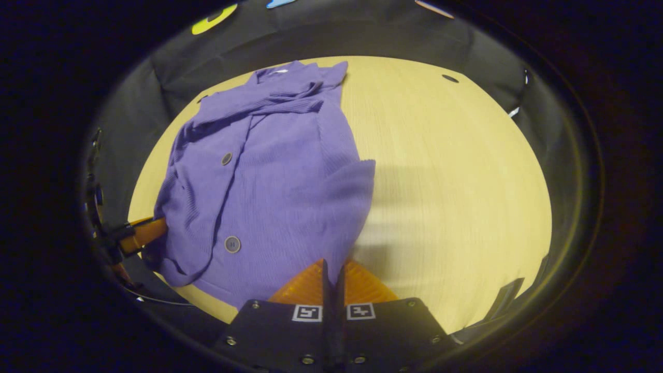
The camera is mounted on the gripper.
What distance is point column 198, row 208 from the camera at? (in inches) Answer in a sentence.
It's roughly 6.7 inches from the lens.
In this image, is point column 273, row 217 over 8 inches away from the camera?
no
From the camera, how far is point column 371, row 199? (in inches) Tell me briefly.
6.0 inches, roughly.
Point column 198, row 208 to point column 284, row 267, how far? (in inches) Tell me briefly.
About 5.9 inches, straight-line.
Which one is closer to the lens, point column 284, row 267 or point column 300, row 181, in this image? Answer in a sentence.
Point column 284, row 267 is nearer.
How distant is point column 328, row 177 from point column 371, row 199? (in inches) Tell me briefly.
Close to 1.9 inches.
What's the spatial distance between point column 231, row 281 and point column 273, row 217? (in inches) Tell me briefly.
approx 3.8 inches
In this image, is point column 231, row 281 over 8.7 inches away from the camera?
no
